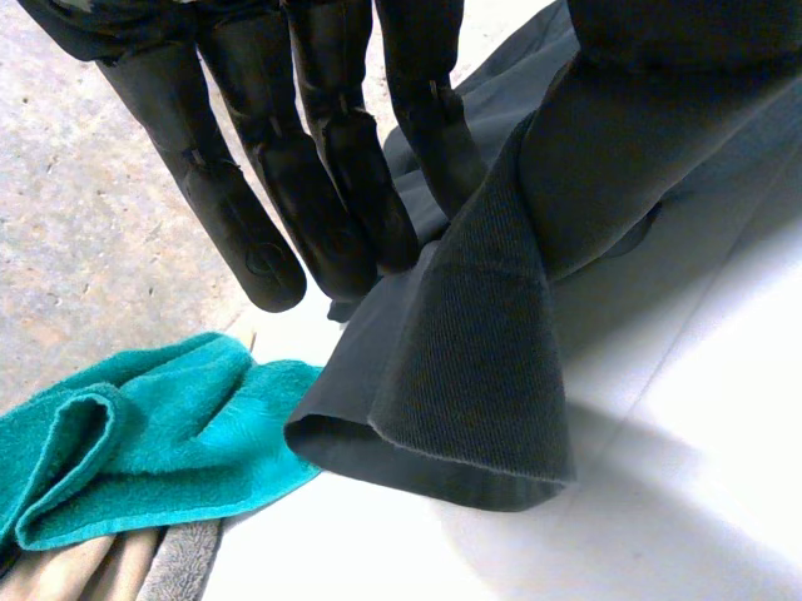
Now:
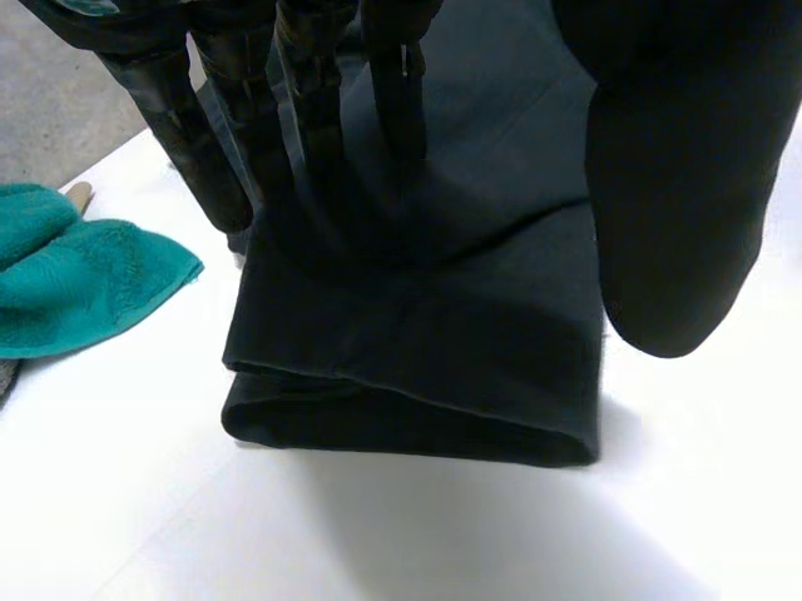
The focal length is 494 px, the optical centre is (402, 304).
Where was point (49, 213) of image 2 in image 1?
[229, 362]
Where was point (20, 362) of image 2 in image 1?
[222, 521]
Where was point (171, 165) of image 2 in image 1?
[323, 294]
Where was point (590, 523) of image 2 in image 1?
out of view
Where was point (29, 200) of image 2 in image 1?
[211, 352]
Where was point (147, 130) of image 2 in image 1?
hidden
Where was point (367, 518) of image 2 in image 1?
out of view
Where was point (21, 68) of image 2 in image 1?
[193, 235]
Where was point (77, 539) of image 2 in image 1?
out of view
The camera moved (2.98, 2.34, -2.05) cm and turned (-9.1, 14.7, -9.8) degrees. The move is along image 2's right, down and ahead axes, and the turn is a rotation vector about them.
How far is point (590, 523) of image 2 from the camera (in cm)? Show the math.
Match in image 1: out of view, so can't triangulate
Estimated depth: about 13.2 cm
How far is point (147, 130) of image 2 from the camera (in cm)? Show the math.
Match in image 1: hidden, so can't triangulate
Estimated depth: about 59.1 cm
